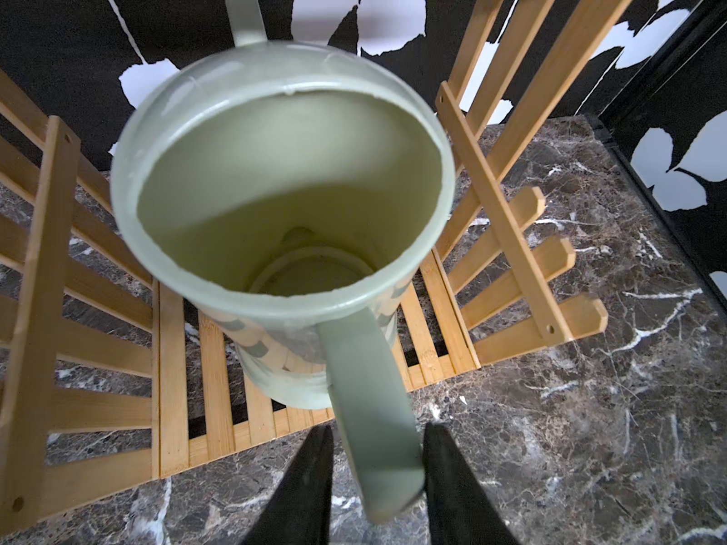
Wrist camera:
Measure the surface at (635, 499) to the surface at (48, 96), straight line. A rough figure will do.
~26 inches
The surface at (271, 465) — depth? A rough figure will do.
~10 inches
Which one's further back, the surface at (18, 339) or the surface at (635, 499)?
the surface at (635, 499)
Quick one: depth of the surface at (257, 404)? A rough figure will do.
~10 inches
Of the surface at (48, 96) and the surface at (596, 294), which has the smaller depth?
the surface at (48, 96)
I'd like the distance from the camera to the surface at (652, 375). A rough figure will do.
~13 inches
